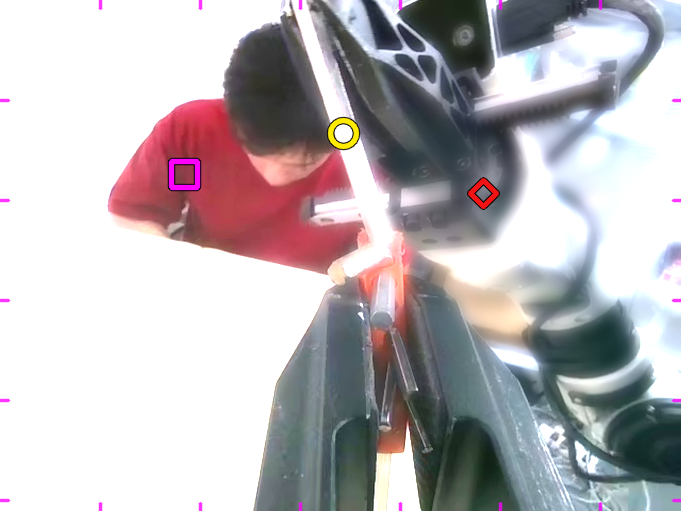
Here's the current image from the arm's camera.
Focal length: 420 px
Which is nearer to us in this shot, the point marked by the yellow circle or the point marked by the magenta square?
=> point marked by the yellow circle
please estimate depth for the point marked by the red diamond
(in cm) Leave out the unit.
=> 15.0
